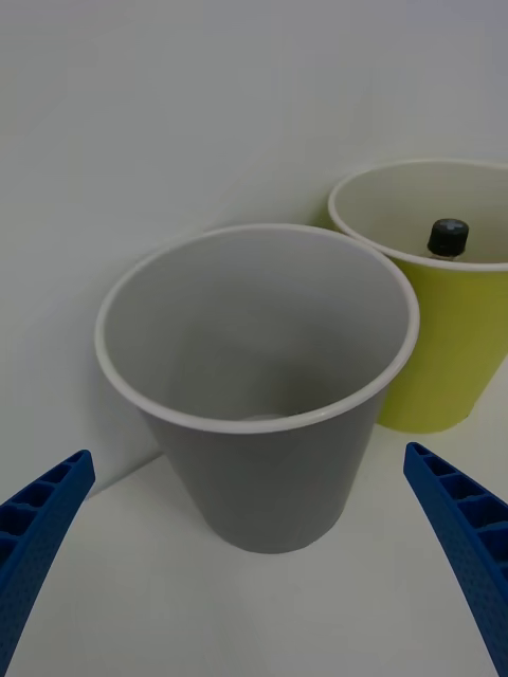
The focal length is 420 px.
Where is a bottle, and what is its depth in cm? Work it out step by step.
Pixel: (445, 238)
Opposite edges: (429, 235), (464, 243)
Span in pixels = sqrt((464 - 429)**2 + (243 - 235)**2) = 36 px
Physical span ~ 2.9 cm
Distance = focal length * physical span / span in pixels = 420 * 2.9 / 36 = 33.8 cm
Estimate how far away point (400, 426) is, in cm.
44.9
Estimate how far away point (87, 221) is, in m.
0.29
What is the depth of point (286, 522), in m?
0.32
